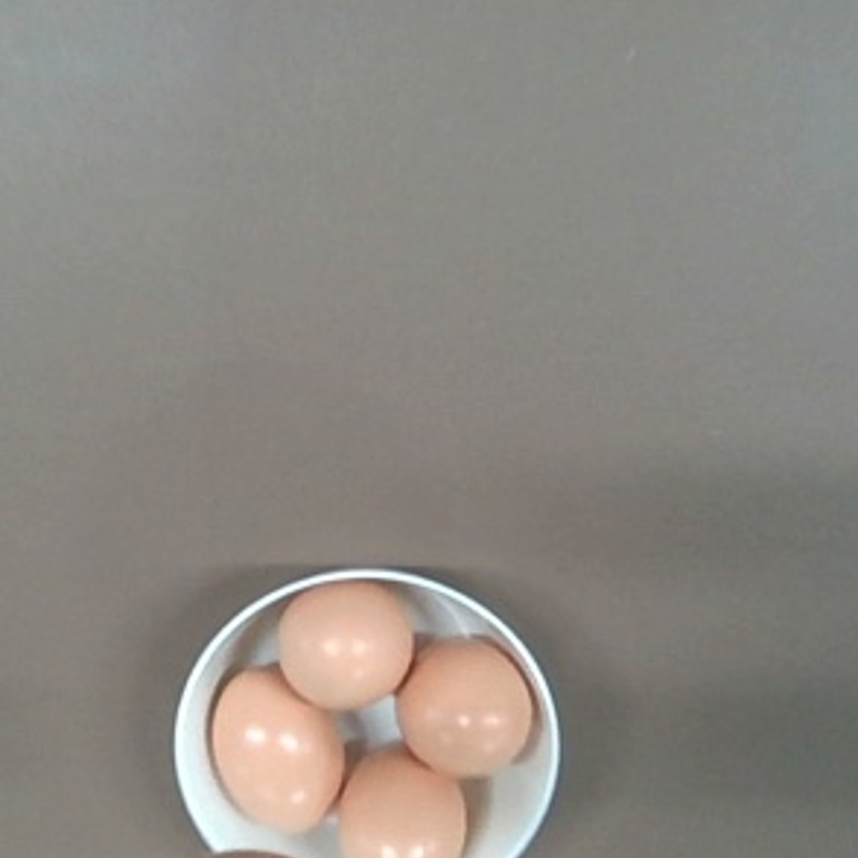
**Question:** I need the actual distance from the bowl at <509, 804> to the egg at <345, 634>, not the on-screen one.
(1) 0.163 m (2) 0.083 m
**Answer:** 2

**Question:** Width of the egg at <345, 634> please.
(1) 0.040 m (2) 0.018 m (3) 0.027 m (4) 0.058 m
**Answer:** 1

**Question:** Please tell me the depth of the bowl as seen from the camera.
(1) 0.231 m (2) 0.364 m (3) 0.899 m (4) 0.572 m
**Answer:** 2

